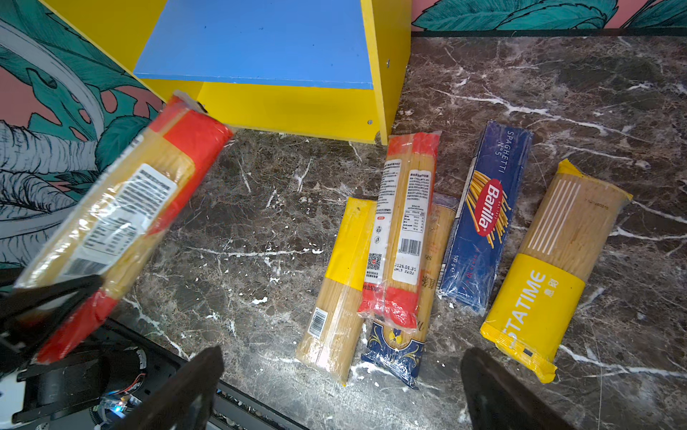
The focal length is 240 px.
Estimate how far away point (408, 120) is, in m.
0.459
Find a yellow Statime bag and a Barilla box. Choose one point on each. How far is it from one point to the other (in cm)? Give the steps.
Yellow Statime bag: at (535, 303), depth ≈ 31.5 cm
Barilla box: at (480, 229), depth ≈ 33.9 cm
Gap across the image ≈ 10.7 cm
Depth gap = 33.9 − 31.5 = 2.4 cm
Distance = √(gap across the image² + depth gap²) = √(10.7² + 2.4²) = 11.0 cm
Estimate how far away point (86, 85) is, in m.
0.551
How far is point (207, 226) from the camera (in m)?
0.515
